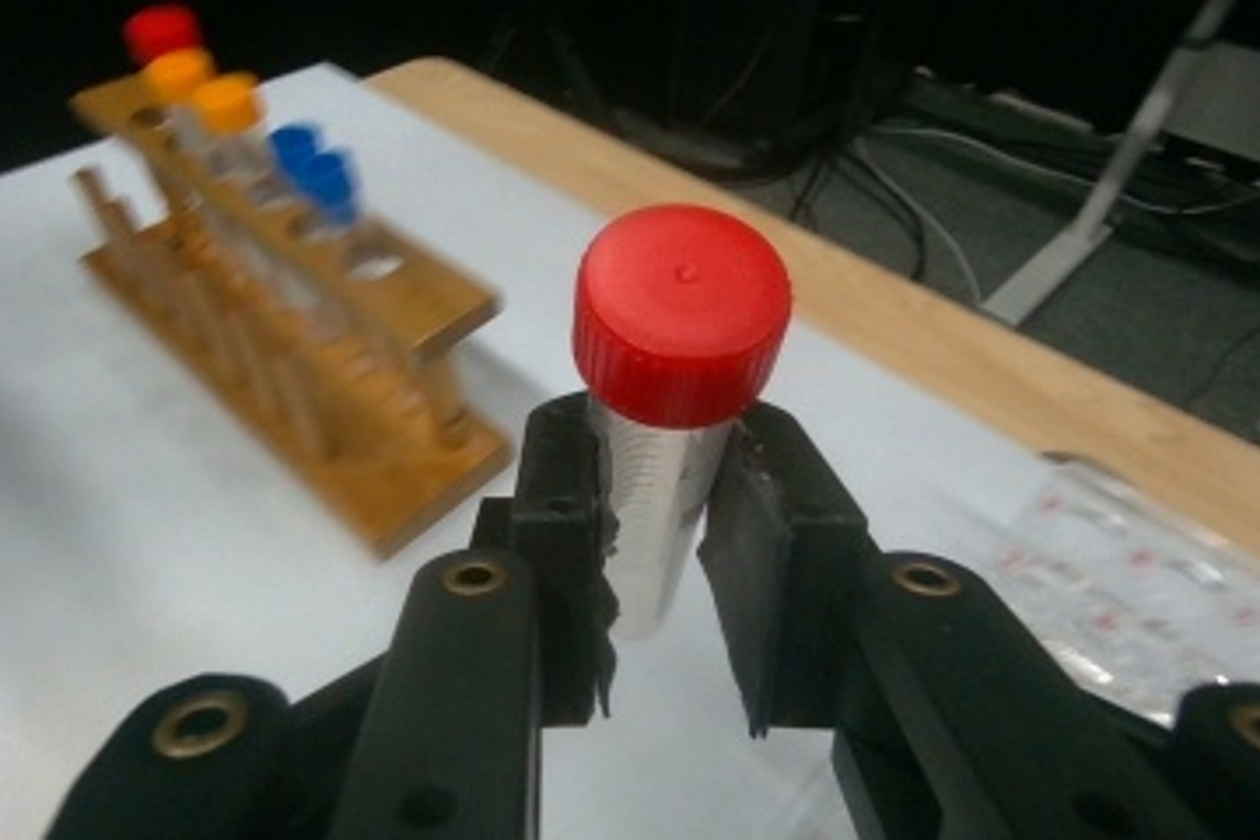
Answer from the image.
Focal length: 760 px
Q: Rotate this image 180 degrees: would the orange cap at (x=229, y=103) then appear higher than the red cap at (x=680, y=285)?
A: no
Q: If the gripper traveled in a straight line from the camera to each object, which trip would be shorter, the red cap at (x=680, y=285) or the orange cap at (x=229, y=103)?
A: the red cap
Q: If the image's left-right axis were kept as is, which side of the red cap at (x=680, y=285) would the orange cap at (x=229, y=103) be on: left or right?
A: left
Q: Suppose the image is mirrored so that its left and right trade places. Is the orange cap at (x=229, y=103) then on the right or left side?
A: right
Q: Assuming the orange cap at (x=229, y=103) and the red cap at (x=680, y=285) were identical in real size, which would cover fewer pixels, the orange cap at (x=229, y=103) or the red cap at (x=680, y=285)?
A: the orange cap
